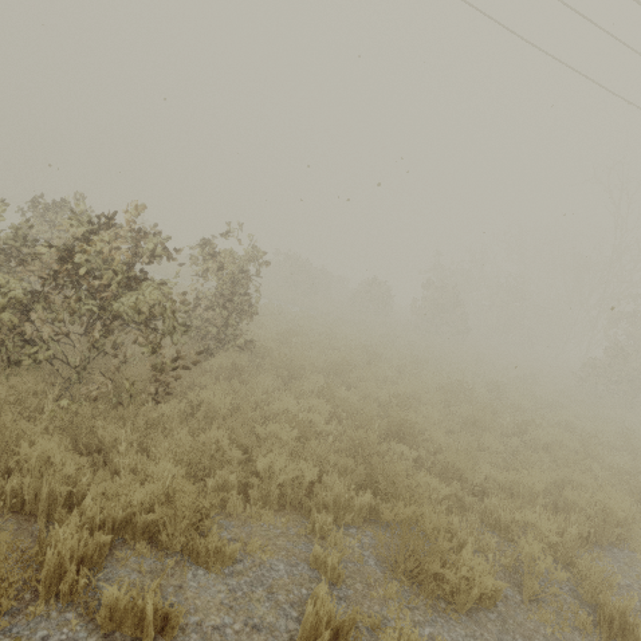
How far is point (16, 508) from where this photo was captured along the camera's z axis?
4086 mm

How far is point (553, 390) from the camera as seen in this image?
16286 mm

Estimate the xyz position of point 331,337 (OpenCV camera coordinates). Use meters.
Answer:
(0.40, 0.54, 15.31)

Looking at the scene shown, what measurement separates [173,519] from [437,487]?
358 centimetres

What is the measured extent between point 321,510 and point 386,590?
3.77 ft

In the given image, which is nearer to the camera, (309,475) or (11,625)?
(11,625)

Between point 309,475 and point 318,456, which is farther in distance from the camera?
point 318,456

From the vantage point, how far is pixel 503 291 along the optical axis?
105 feet

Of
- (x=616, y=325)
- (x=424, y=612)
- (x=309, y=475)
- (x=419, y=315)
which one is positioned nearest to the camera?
(x=424, y=612)

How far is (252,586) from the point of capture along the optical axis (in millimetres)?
3898

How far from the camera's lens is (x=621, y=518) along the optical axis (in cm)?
611

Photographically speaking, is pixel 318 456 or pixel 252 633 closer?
pixel 252 633

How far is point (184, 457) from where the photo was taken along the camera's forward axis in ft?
17.1

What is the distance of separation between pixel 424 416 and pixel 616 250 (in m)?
24.6

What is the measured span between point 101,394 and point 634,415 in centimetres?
1906

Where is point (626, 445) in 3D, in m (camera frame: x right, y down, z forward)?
(7.78, 3.13, 11.29)

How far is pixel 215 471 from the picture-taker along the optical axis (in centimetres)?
537

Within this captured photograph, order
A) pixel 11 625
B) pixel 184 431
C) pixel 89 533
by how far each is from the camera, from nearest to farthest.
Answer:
pixel 11 625
pixel 89 533
pixel 184 431

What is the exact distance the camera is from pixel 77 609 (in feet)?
10.7

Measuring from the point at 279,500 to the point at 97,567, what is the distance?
7.22 feet

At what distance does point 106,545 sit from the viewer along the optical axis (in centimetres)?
365

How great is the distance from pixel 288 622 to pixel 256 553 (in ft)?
2.50
